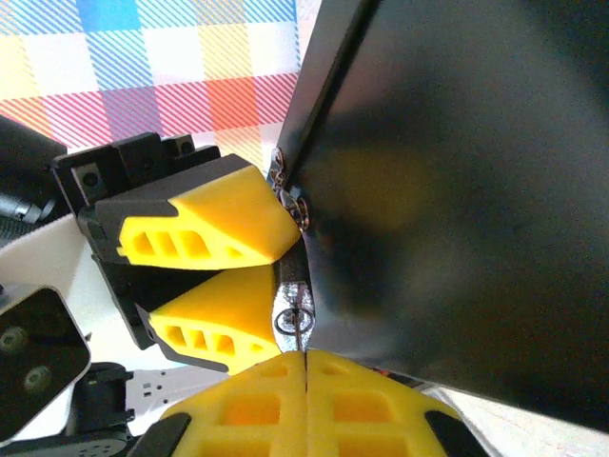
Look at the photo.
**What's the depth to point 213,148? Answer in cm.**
18.1 cm.

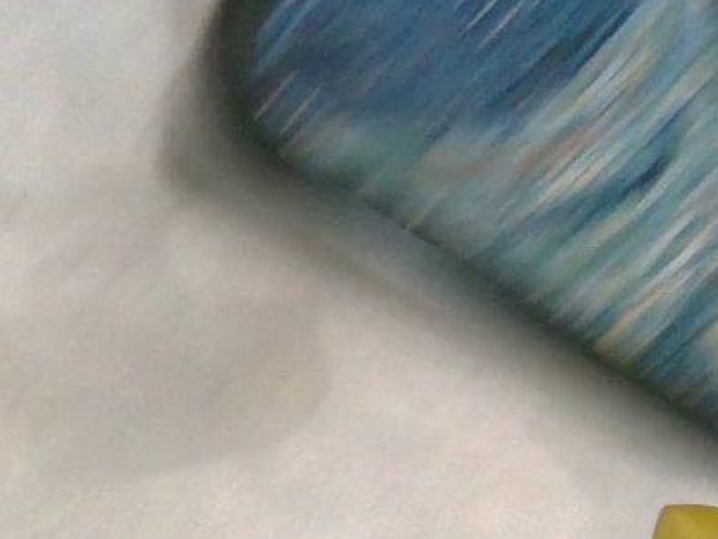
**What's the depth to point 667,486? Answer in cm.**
20.3 cm.

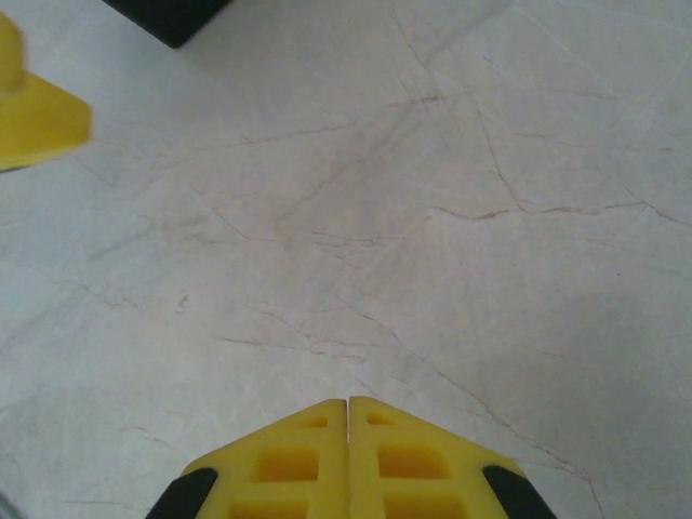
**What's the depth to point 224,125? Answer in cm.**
22.7 cm.

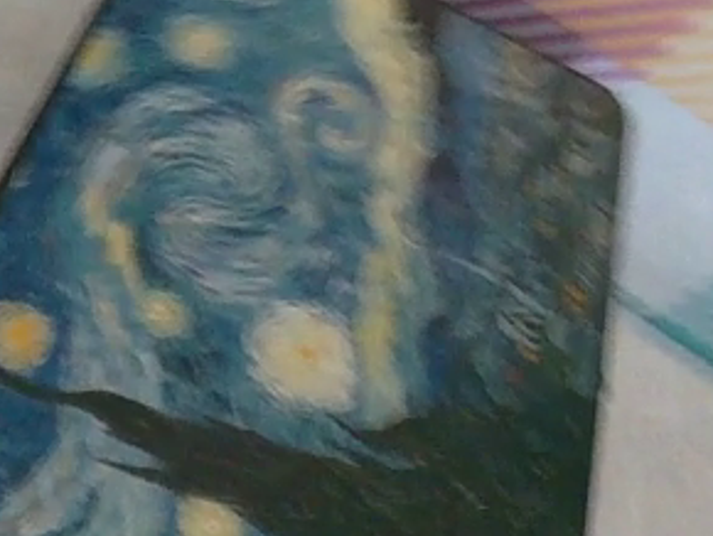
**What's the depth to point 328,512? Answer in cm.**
22.8 cm.

